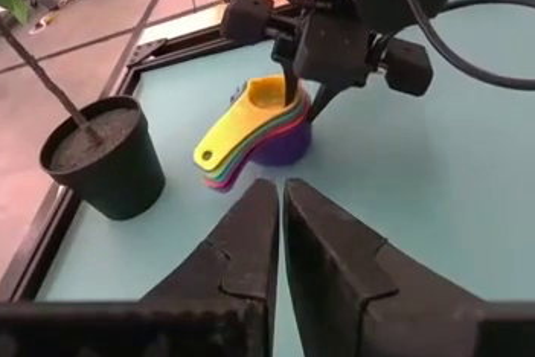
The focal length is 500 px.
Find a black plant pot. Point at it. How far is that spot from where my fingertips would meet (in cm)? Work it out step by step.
Where the fingertips would meet: pixel (280, 199), depth ≈ 11.0 cm
Black plant pot: pixel (119, 179), depth ≈ 50.1 cm
Forward = object depth − fingertip depth = 50.1 − 11.0 = 39.1 cm
Right of the fingertips ≈ -12.7 cm
Down from the fingertips ≈ 4.8 cm
Total distance = √(forward² + right² + down²) = √(39.1² + (-12.7)² + 4.8²) = 41.4 cm
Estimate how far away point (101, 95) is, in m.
2.83
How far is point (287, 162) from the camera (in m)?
0.50
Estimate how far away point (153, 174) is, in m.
0.54
